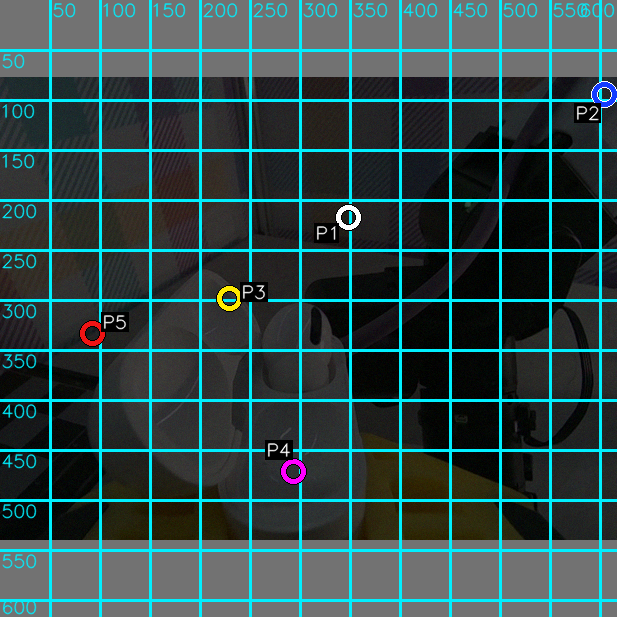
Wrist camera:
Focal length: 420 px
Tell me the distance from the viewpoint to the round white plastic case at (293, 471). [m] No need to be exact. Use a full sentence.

Seen from the camera, the round white plastic case at (293, 471) lies at a depth of 0.06m.

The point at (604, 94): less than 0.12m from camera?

No

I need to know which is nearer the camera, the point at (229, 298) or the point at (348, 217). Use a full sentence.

Comparing the point at (229, 298) and the point at (348, 217), the smaller distance from the camera belongs to the point at (229, 298).

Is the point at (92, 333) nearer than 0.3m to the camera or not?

No

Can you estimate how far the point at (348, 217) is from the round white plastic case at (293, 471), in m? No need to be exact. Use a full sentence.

The actual distance between the round white plastic case at (293, 471) and the point at (348, 217) is close to 0.82m.

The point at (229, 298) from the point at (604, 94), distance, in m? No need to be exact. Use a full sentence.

Measured point to point, the point at (229, 298) and the point at (604, 94) are 0.18m apart.

